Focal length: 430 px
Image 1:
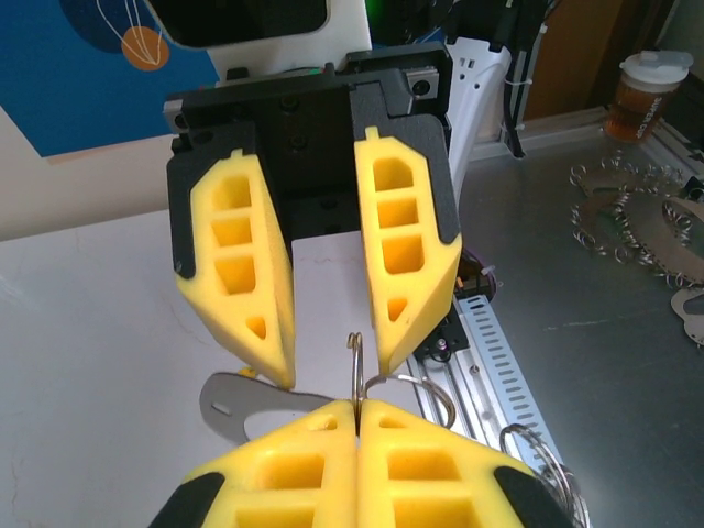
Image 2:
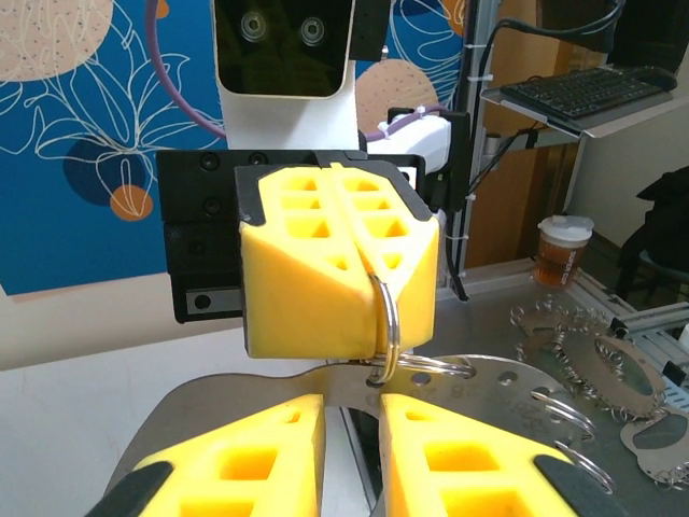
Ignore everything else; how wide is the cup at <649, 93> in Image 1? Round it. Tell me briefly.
Approximately 9 cm.

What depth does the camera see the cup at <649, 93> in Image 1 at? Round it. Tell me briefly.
Around 70 cm.

